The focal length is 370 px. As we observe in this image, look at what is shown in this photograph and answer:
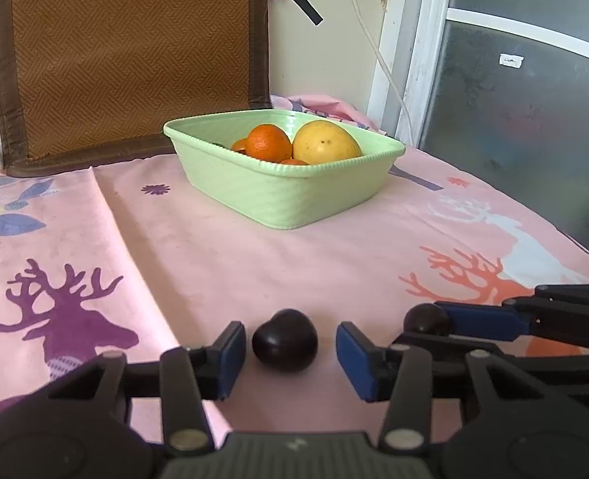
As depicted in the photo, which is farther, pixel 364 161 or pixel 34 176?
pixel 34 176

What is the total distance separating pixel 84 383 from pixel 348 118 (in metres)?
0.60

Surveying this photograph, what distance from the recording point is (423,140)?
630 mm

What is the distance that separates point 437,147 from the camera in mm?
612

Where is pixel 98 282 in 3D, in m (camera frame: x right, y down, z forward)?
(-0.112, 0.024, 0.185)

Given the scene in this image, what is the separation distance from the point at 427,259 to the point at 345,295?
8.3cm

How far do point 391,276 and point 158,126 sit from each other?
370 millimetres

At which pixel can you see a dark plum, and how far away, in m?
(283, 340), 0.144 m

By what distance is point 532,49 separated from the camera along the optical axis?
0.40m

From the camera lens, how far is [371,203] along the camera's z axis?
0.32 m

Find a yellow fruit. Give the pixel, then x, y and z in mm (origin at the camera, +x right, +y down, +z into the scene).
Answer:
[325,144], at (25, -77, 287)

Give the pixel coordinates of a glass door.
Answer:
(555, 105)

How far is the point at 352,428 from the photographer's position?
5.31 inches

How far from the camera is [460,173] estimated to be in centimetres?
46.4

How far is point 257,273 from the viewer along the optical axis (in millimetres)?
214

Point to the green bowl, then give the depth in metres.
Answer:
(288, 198), 0.239 metres

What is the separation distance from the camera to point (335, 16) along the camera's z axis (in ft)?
1.79

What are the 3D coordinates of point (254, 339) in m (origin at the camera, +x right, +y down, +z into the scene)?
(-0.017, 0.042, 0.150)

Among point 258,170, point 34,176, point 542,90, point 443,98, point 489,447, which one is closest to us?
point 489,447

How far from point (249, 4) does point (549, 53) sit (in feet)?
1.45

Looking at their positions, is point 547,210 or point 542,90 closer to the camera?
point 542,90
